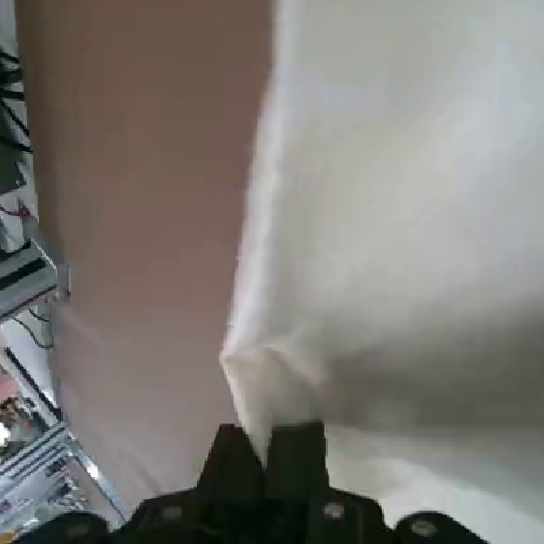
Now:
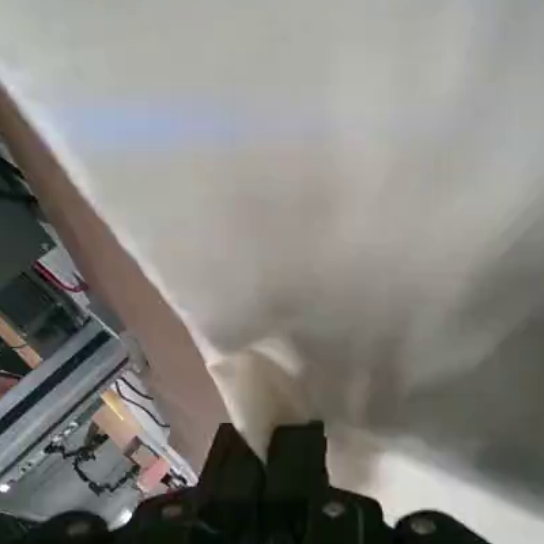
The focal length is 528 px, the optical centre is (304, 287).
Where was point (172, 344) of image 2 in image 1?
[110, 287]
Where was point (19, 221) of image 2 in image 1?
[2, 158]
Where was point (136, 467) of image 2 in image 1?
out of view
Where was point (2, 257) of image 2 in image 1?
out of view
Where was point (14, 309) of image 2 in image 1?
out of view
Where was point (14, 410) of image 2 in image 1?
out of view
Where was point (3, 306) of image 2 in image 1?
out of view
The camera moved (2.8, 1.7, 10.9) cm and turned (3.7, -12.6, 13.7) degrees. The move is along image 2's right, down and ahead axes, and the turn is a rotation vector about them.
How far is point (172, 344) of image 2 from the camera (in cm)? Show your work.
Match in image 1: (110, 287)
Lens distortion: small
Without the rotation = (110, 287) rotated by (-3.7, 12.6, -13.7) degrees = (241, 350)
Disparity in x = 241 - 172 = 69 px
Pixels from centre = 241 - 304 = -63 px
Depth = (focal length * move right - pixels from centre * move ahead) / disparity = (528 * 2.8 - (-63) * 10.9) / 69 = (1478.4 - (-686.7)) / 69 = 2165.1 / 69 = 31.4 cm
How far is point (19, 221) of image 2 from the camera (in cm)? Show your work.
Match in image 1: (2, 158)
Lens distortion: small
Without the rotation = (2, 158) rotated by (-3.7, 12.6, -13.7) degrees = (127, 258)
Disparity in x = 127 - 19 = 108 px
Pixels from centre = 127 - 304 = -177 px
Depth = (focal length * move right - pixels from centre * move ahead) / disparity = (528 * 2.8 - (-177) * 10.9) / 108 = (1478.4 - (-1929.3)) / 108 = 3407.7 / 108 = 31.6 cm
